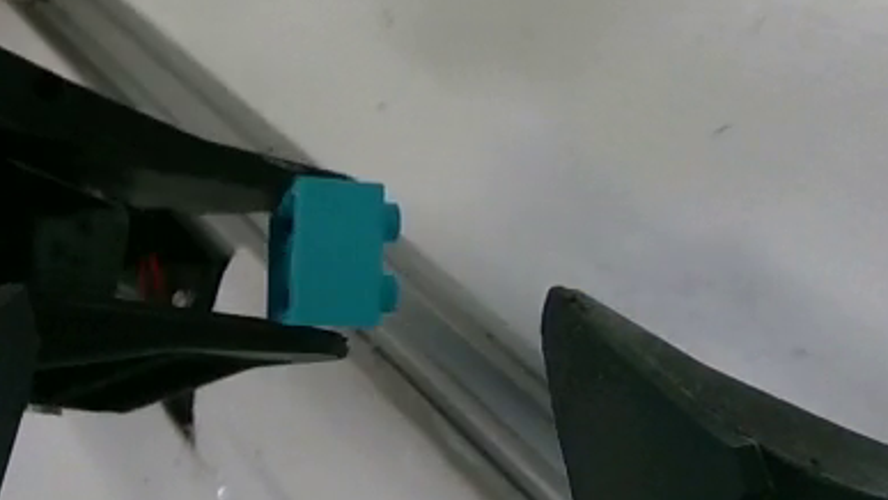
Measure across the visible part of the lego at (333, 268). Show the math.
Real size ~ 3.3 cm
Edge pixels: (332, 326), (336, 180)
Size in the image = sqrt((336 - 332)**2 + (326 - 180)**2) = 146 px
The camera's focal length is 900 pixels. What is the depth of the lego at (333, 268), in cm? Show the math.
Depth = focal length * real size / size in the image = 900 * 3.3 / 146 = 20.3 cm
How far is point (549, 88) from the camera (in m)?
0.34
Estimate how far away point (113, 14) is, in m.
0.63
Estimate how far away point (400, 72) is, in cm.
40.3
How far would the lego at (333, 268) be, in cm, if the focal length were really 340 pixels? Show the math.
Depth = focal length * real size / size in the image = 340 * 3.3 / 146 = 7.7 cm
